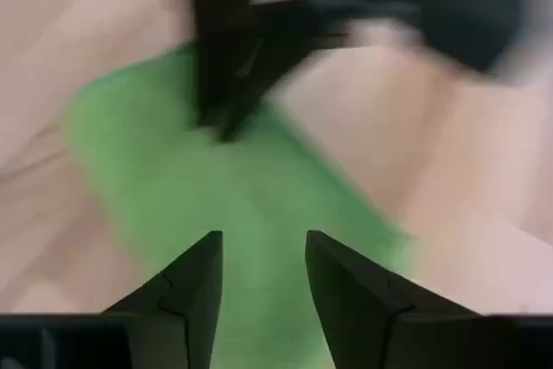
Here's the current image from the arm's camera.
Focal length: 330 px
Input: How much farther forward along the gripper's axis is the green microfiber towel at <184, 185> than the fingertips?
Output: 66 mm
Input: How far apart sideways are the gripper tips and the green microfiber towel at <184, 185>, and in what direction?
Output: 39 mm left
